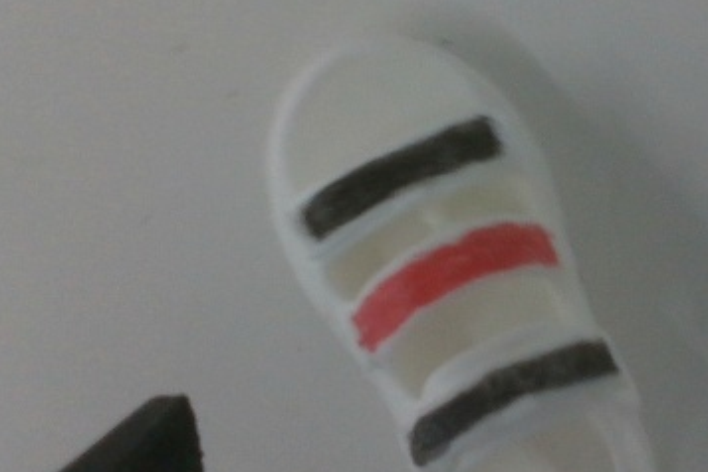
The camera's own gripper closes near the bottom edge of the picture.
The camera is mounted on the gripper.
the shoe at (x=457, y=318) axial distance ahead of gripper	48 millimetres
